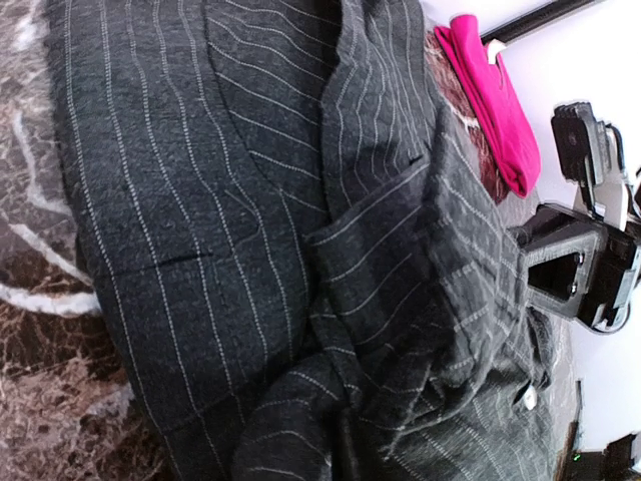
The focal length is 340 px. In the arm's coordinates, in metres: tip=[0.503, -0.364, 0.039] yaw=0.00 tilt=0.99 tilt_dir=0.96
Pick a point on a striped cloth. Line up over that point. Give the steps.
Striped cloth: pixel (305, 268)
Spot straight below the gripper: (320, 423)
Gap right in the image ≈ -0.002 m
Gap up in the image ≈ 0.049 m
Image right, in the arm's axes = (cos(yaw), sin(yaw)) = (cos(0.00), sin(0.00)) = (1.000, 0.000)
Image up, in the arm's axes = (-sin(yaw), cos(yaw)) = (0.000, 1.000)
Move = gap right * image right + gap up * image up = -0.002 * (1.000, 0.000) + 0.049 * (0.000, 1.000) = (-0.002, 0.049) m
New position = tip + move = (0.503, -0.364) + (-0.002, 0.049) = (0.501, -0.315) m
Distance to move = sqrt((-0.002)^2 + 0.049^2) = 0.049 m
Lined up before the move (within 0.02 m)? 0.049 >= 0.02, so no
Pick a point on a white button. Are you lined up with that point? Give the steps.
White button: pixel (531, 398)
Spot straight below the gripper: (320, 423)
Gap right in the image ≈ 0.083 m
Gap up in the image ≈ -0.005 m, after correcting for the viewing angle (in raw pixels, the point is above the landing spot)
Image right, in the arm's axes = (cos(yaw), sin(yaw)) = (cos(0.00), sin(0.00)) = (1.000, 0.000)
Image up, in the arm's axes = (-sin(yaw), cos(yaw)) = (0.000, 1.000)
Move = gap right * image right + gap up * image up = 0.083 * (1.000, 0.000) + (-0.005) * (0.000, 1.000) = (0.083, -0.005) m
New position = tip + move = (0.503, -0.364) + (0.083, -0.005) = (0.586, -0.369) m
Distance to move = sqrt(0.083^2 + (-0.005)^2) = 0.083 m
Lined up (within 0.02 m)? 0.083 >= 0.02, so no
